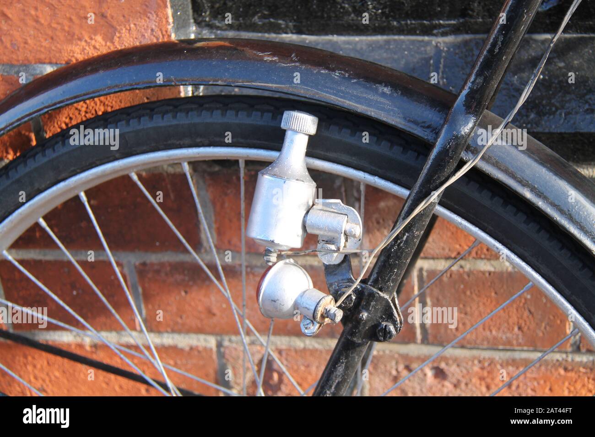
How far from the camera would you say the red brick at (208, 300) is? 0.714m
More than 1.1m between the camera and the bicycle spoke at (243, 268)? no
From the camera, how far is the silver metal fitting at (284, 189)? 0.478m
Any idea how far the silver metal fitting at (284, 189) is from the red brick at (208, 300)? 0.264m
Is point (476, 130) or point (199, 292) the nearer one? point (476, 130)
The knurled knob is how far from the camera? 0.488m
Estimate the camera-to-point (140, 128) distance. 0.533m
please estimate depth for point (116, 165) 0.543m
